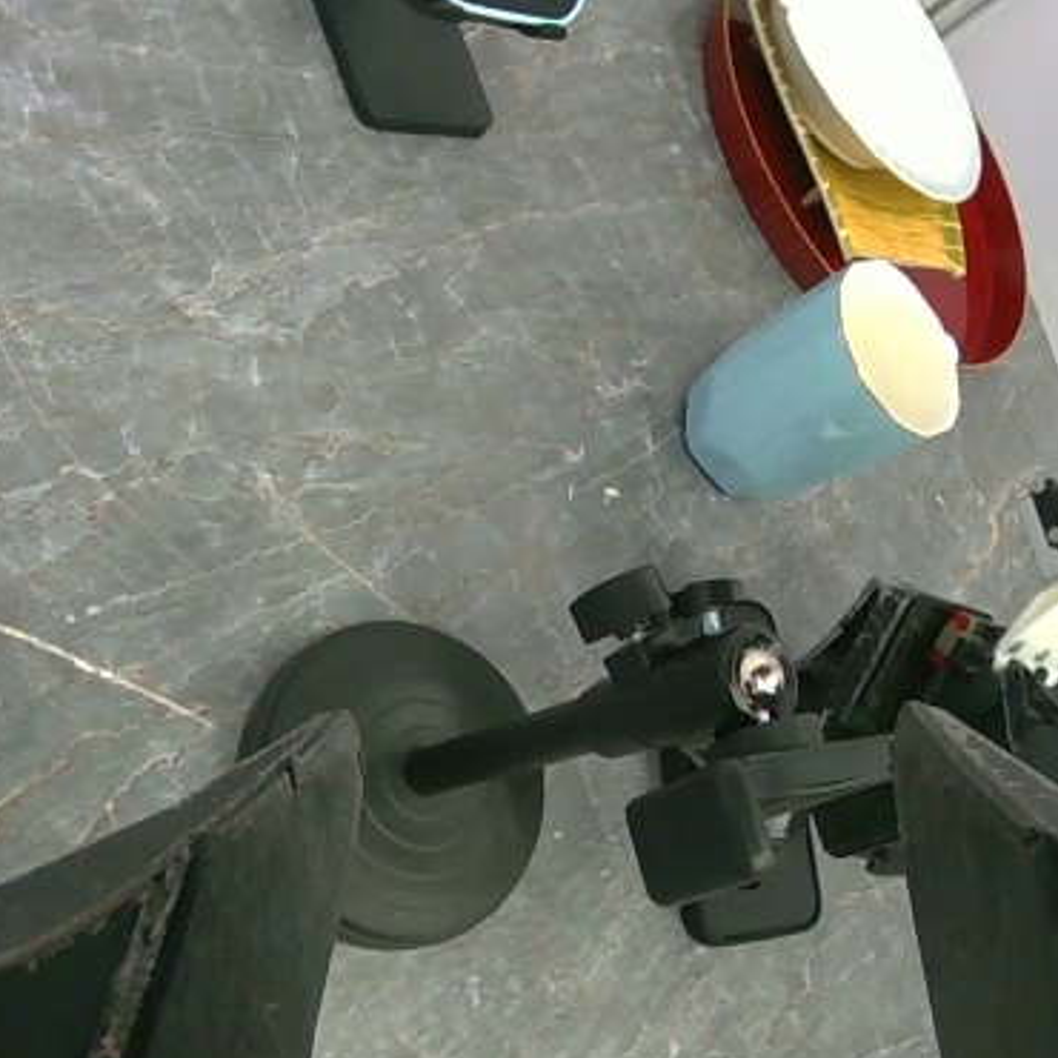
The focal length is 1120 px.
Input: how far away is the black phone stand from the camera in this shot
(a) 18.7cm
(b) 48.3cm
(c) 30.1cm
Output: (b) 48.3cm
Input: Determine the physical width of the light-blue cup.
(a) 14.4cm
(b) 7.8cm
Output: (b) 7.8cm
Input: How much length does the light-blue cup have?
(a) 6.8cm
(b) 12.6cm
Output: (b) 12.6cm
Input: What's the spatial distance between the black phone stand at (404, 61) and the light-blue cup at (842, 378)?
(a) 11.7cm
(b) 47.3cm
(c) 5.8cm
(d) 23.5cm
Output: (d) 23.5cm
